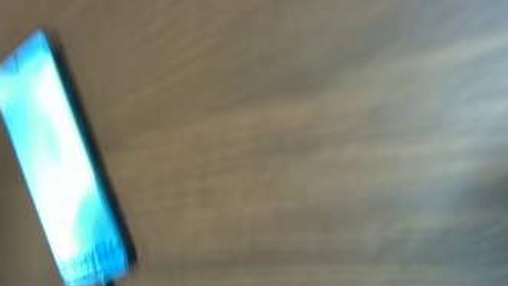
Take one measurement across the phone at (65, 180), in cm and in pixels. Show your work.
True span ≈ 16.6 cm
Endpoints: (17, 48), (104, 285)
Apparent span = √((104 - 17)² + (285 - 48)²) = 252 px
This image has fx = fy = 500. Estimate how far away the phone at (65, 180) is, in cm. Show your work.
Distance from the camera = focal length × true span / apparent span = 500 × 16.6 / 252 = 32.9 cm
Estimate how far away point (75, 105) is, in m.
0.318
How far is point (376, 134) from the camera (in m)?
0.219
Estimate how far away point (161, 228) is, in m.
0.300
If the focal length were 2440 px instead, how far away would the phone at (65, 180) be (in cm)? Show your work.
Distance from the camera = focal length × true span / apparent span = 2440 × 16.6 / 252 = 160.7 cm
